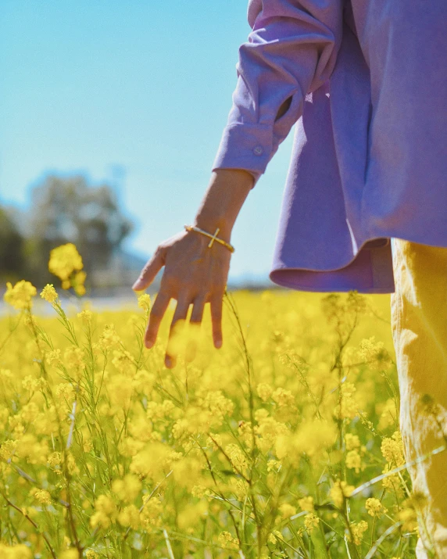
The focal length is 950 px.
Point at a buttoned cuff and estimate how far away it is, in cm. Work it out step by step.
Pixel: (244, 148)
Opposite edges: (214, 159), (271, 140)
Size in the image = sqrt((271 - 214)^2 + (159 - 140)^2) = 60 px
True size: about 8.0 cm
Distance = focal length * true size / size in the image = 950 * 8.0 / 60 = 126.7 cm
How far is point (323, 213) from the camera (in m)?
1.313
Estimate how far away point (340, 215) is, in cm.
130.8
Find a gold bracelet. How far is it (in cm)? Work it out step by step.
Pixel: (211, 237)
Opposite edges: (185, 225), (234, 249)
Size in the image = sqrt((234 - 185)^2 + (249 - 225)^2) = 55 px
True size: about 6.8 cm
Distance = focal length * true size / size in the image = 950 * 6.8 / 55 = 117.5 cm
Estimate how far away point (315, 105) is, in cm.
137.9
